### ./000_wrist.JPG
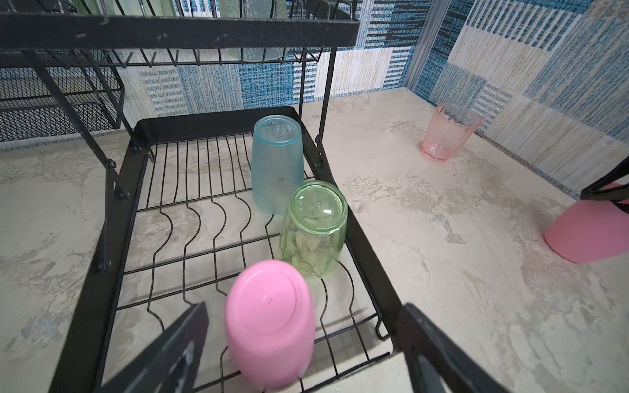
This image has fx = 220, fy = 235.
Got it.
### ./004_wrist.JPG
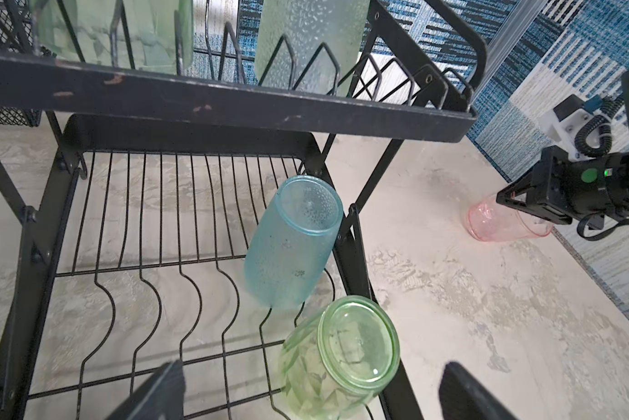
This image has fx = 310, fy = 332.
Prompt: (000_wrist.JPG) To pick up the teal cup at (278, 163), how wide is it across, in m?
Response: 0.070 m

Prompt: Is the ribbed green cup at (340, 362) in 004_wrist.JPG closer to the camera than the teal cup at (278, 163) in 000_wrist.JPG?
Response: yep

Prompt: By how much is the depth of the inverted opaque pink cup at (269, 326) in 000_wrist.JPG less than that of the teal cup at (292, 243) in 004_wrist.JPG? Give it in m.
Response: 0.101 m

